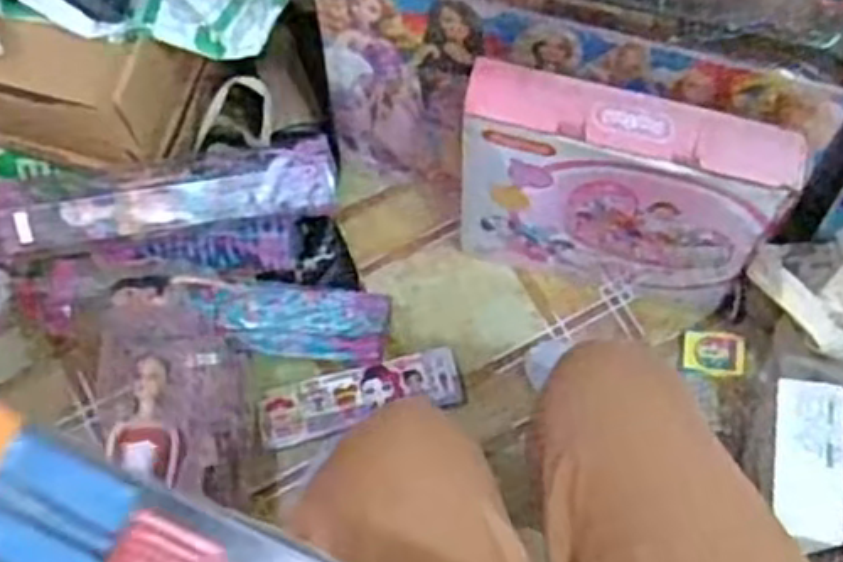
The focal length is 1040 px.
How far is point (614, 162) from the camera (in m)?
0.968
